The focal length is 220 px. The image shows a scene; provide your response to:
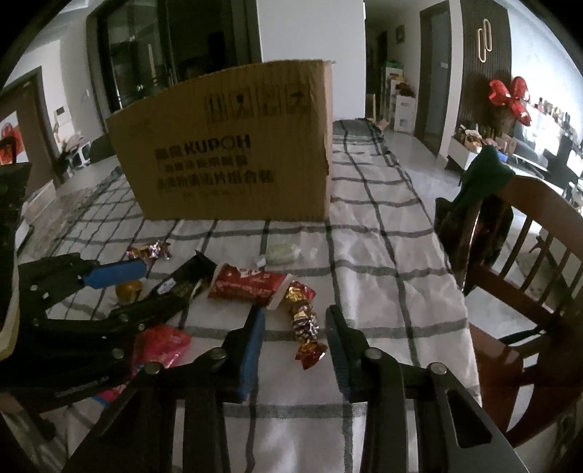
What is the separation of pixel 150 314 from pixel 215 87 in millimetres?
166

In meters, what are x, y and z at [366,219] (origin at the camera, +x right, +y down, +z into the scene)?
(0.072, -0.031, 0.218)

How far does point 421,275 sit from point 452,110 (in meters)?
2.549

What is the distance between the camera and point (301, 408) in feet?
0.343

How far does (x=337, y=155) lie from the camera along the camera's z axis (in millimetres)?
341

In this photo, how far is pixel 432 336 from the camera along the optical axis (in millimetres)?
126

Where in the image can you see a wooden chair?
(528, 273)

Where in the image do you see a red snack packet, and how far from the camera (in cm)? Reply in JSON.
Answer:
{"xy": [248, 286], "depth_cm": 15.3}

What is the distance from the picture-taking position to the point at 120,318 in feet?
0.315

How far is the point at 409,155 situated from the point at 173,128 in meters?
2.572

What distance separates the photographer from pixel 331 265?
7.01 inches

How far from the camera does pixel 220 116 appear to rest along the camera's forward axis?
0.147 meters

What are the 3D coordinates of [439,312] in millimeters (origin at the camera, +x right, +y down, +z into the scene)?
(106, 46, 137)

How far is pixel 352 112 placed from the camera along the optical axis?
1.146 m

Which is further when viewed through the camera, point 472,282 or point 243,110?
point 472,282

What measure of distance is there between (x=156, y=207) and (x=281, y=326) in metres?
0.207

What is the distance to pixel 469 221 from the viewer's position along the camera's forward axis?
25.0cm

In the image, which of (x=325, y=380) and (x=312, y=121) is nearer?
(x=325, y=380)

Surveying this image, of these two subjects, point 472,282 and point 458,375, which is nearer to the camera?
point 458,375
